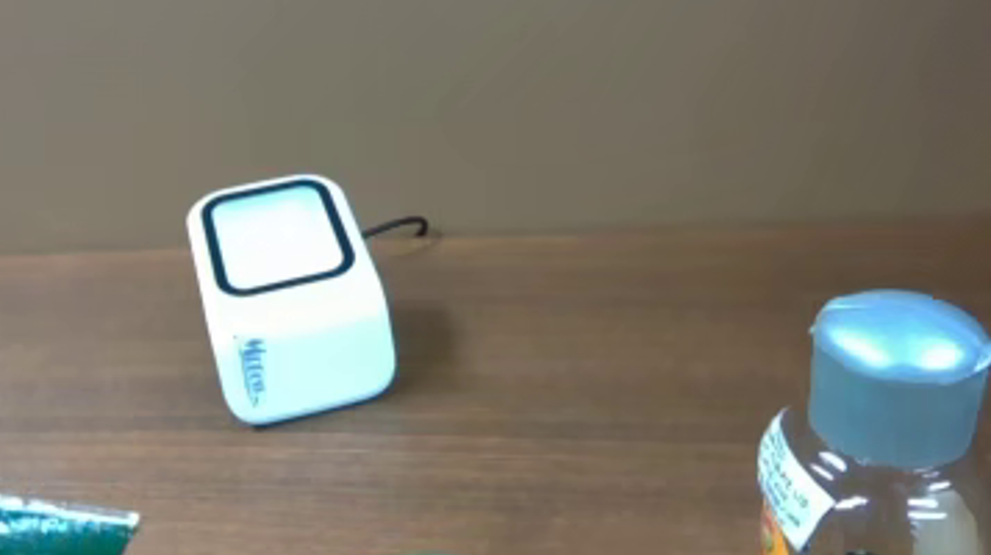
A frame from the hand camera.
For the white scanner near column 284, row 267, the width is 8.5 cm.
The camera's distance to the pale green packet near column 31, row 548 comes out to 38.4 cm.
